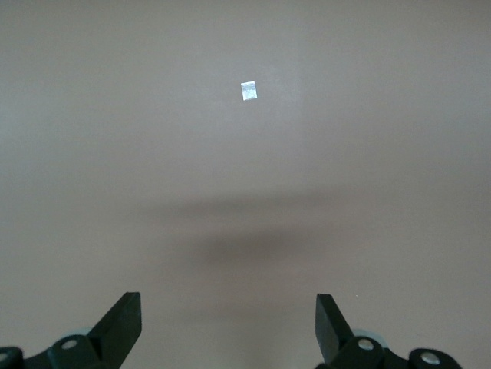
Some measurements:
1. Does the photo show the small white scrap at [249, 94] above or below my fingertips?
above
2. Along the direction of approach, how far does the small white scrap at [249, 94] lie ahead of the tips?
0.372m
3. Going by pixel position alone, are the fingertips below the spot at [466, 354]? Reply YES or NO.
NO
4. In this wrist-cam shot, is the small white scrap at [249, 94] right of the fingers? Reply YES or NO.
YES
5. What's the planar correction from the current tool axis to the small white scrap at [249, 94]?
0.013m to the right, 0.193m up
